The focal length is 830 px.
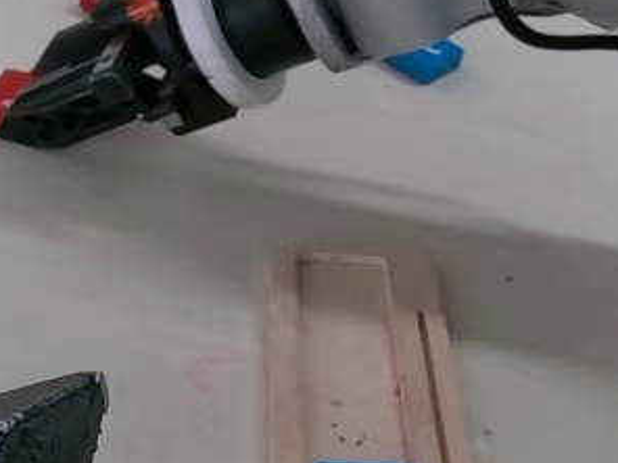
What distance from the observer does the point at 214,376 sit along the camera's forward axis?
0.802 ft

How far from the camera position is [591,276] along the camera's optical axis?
304mm

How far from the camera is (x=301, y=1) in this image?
0.864 ft

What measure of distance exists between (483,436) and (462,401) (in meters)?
0.014

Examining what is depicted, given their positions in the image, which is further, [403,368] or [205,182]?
[205,182]

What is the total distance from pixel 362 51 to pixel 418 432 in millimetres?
125

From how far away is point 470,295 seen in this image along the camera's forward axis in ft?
0.943

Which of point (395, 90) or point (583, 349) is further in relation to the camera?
point (395, 90)

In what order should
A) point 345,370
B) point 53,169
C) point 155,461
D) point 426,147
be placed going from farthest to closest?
point 426,147 > point 53,169 > point 345,370 > point 155,461

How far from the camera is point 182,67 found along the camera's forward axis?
28.7 centimetres

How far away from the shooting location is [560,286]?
0.297 metres

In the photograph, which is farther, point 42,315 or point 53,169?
point 53,169

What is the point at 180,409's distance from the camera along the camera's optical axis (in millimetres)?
233

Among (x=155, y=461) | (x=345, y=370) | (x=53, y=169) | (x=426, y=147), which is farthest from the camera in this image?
(x=426, y=147)

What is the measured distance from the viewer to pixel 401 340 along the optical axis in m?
0.263

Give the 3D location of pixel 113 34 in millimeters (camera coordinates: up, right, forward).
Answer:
(68, -68, 297)

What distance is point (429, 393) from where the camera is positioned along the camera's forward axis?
0.814 feet

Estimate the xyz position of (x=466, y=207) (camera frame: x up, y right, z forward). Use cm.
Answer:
(0.9, 6.2, 32.5)

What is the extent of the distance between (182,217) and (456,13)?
4.52 inches

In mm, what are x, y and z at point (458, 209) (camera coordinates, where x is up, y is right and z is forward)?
(8, 58, 323)

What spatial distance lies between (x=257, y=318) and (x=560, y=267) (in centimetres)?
11.8

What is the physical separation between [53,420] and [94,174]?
9.20 inches

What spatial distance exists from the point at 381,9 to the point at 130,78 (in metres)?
0.089
